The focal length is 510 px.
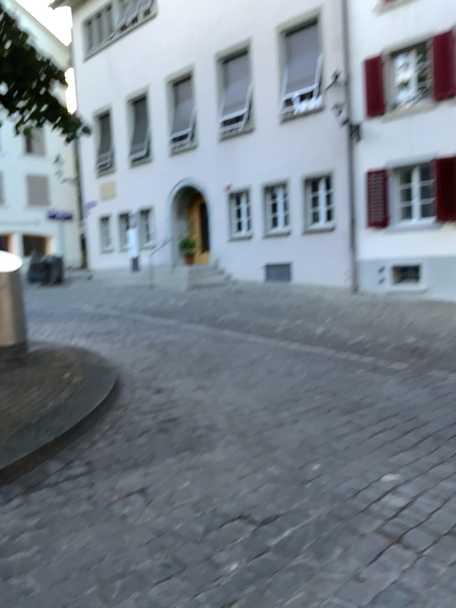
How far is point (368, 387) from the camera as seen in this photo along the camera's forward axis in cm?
472

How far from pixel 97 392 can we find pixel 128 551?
2.02m

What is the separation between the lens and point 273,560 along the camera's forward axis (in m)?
2.10

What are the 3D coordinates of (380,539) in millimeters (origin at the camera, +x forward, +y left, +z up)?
(2254, -674, -1064)

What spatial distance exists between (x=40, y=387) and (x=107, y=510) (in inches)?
78.2

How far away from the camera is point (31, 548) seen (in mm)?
2129

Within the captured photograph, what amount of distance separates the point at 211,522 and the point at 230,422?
130 centimetres

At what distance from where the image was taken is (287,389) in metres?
4.53

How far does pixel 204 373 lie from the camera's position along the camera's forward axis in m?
4.97

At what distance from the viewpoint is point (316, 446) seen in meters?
3.27

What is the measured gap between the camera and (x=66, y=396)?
3846 millimetres

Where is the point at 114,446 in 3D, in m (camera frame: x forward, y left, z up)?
(3.14, 0.69, -0.92)

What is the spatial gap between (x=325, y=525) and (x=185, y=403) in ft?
6.11

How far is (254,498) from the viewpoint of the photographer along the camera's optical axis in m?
2.58

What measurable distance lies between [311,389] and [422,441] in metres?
1.27

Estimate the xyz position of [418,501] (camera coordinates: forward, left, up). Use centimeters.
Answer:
(262, -98, -104)

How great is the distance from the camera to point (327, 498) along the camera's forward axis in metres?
2.60

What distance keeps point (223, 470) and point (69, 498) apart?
2.75ft
